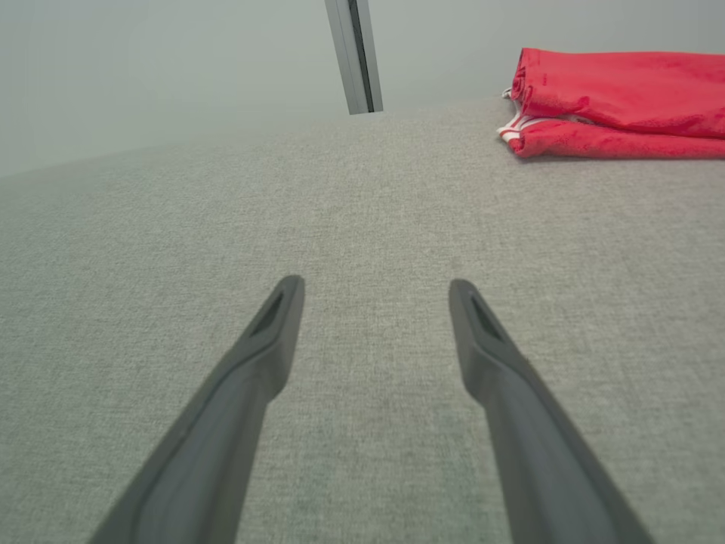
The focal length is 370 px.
distance from camera to the spot at (705, 414) (centimeters)? Leave out the unit.
11.9
Could you figure out which of the spot at (388, 71) and the spot at (608, 260) is farther away?
spot at (388, 71)
For the log: distance between the spot at (56, 248) and the spot at (705, 414) (centimeters)? Leave out the unit.
38.8
hey which is further back, the spot at (106, 130) or the spot at (290, 464)
spot at (106, 130)
Depth reading at the spot at (56, 248) (centimeters)? Leave out the unit.
27.9
I'd like the distance from the camera to the spot at (72, 127). [centimeters] Leave out the unit.
77.7
How far does the spot at (608, 260) sit from the spot at (290, 464) (centimeters)? Leave out the unit.
16.8
